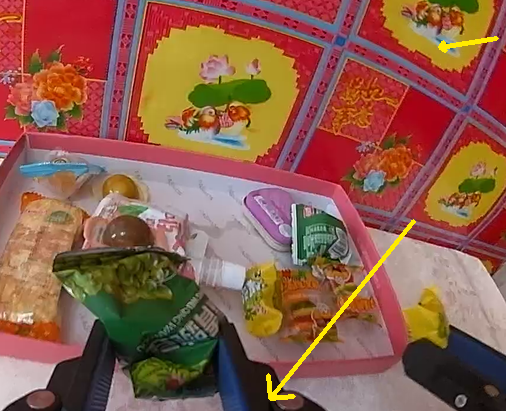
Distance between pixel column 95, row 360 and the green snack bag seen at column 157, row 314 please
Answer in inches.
0.9 inches
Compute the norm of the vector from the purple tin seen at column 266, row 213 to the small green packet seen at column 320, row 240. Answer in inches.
2.0 inches
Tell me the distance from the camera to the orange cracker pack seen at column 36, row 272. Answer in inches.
6.4 inches
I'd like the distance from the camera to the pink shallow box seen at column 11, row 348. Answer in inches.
5.3 inches
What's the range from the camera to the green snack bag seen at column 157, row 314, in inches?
4.0 inches
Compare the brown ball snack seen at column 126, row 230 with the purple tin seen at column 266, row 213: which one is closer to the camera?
the brown ball snack
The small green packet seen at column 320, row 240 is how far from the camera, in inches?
10.1 inches
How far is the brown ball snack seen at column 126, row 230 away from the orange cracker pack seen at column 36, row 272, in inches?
2.1 inches
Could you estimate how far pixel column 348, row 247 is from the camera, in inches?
10.7 inches
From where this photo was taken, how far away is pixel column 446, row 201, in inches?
14.3 inches
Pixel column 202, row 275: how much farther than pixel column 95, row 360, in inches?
4.8 inches
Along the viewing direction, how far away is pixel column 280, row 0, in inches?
8.6 inches
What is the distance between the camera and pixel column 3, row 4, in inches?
6.8 inches
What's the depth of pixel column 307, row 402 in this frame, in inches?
3.1 inches
